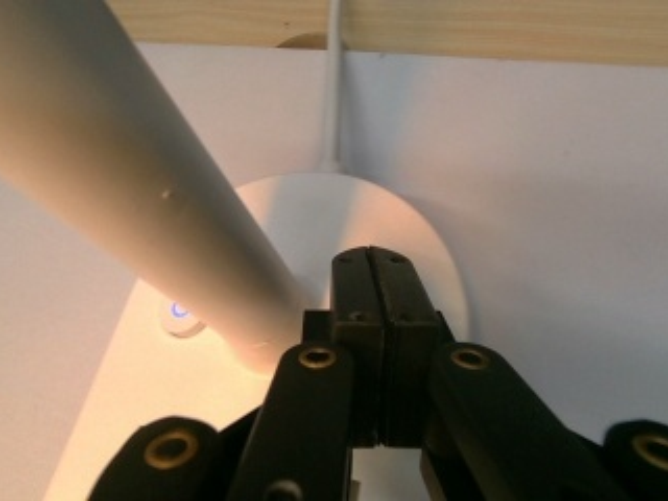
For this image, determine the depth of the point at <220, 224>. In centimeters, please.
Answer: Around 6.9 centimeters
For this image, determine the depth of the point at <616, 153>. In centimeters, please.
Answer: Around 15.6 centimeters
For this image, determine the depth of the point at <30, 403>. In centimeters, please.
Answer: Around 16.4 centimeters
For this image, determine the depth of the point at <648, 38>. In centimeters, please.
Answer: Around 19.0 centimeters
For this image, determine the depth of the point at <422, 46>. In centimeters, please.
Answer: Around 21.6 centimeters
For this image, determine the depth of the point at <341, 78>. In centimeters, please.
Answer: Around 20.4 centimeters
